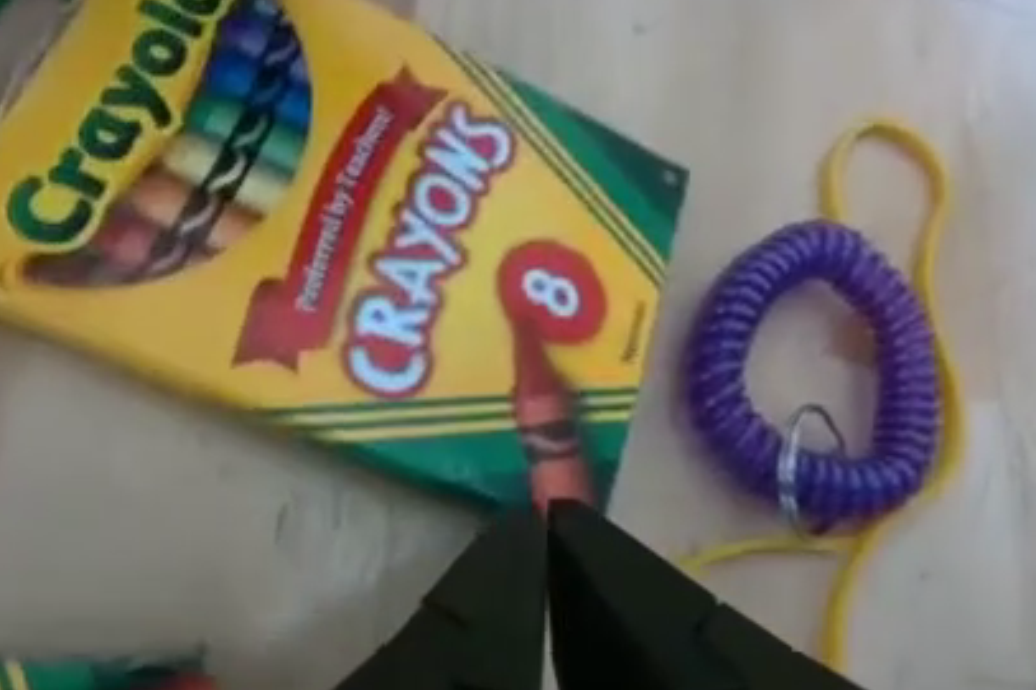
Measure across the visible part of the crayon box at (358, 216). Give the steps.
Actual span ≈ 9.4 cm
Opposite edges: (20, 86), (650, 328)
Apparent span = sqrt((650 - 20)^2 + (328 - 86)^2) = 675 px
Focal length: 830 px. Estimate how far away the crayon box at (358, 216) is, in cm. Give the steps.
Distance from the camera = focal length * actual span / apparent span = 830 * 9.4 / 675 = 11.6 cm
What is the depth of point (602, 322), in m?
0.125
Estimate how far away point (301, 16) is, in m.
0.124
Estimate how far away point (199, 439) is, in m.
0.111
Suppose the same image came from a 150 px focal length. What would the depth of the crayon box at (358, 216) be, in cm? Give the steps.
Distance from the camera = focal length * actual span / apparent span = 150 * 9.4 / 675 = 2.1 cm
